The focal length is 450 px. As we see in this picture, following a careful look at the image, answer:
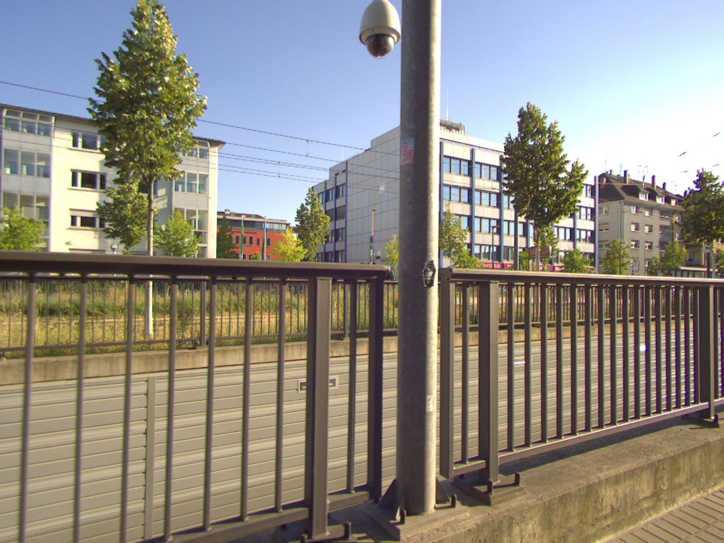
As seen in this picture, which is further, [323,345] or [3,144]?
[3,144]

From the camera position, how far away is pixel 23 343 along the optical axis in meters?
5.33

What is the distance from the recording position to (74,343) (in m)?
5.86

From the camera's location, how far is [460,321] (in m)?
2.07

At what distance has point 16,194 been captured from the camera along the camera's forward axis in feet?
102

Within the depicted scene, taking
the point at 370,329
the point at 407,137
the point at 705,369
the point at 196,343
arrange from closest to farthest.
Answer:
1. the point at 407,137
2. the point at 705,369
3. the point at 196,343
4. the point at 370,329

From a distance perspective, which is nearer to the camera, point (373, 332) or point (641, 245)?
point (373, 332)

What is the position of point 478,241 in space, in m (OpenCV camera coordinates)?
(14.83, -3.59, 57.16)

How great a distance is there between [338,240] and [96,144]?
62.2m

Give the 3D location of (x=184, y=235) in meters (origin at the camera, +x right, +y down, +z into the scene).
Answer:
(-15.59, -2.99, 38.62)

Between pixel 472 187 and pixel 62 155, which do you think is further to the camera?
pixel 472 187

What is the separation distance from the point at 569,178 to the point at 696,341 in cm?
1017

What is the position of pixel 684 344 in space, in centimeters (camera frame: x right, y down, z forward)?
(229, 50, 325)

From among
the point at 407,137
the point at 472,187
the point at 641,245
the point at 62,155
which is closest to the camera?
the point at 407,137

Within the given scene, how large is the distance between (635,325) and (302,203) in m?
22.6

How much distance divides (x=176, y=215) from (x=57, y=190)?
369 inches

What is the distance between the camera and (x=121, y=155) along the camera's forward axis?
7315mm

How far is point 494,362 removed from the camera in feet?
31.4

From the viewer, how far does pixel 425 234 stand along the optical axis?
1.90 metres

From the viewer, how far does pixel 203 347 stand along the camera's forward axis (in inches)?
252

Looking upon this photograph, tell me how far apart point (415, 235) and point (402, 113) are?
0.49 meters

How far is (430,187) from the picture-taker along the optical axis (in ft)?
6.29

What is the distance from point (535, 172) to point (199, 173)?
33.3m
